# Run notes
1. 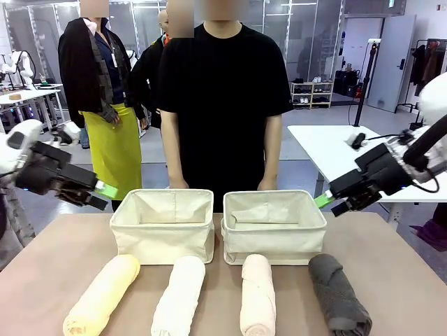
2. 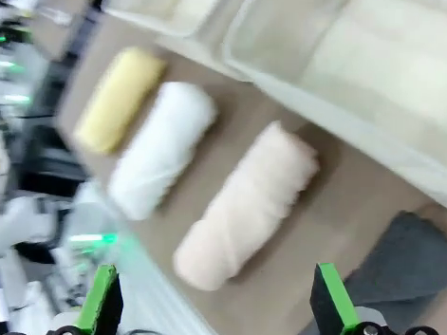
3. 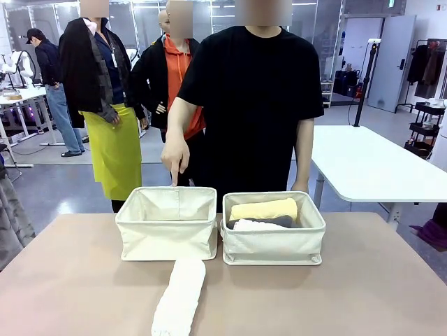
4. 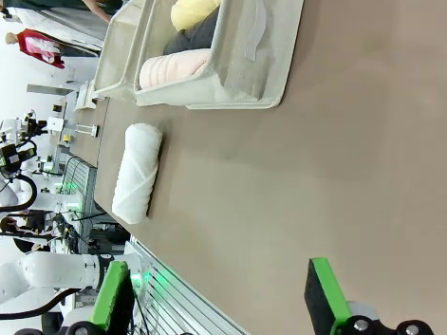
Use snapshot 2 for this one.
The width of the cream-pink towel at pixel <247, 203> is 7.9 centimeters.
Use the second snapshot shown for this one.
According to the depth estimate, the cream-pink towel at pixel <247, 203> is 37.0 centimeters from the camera.
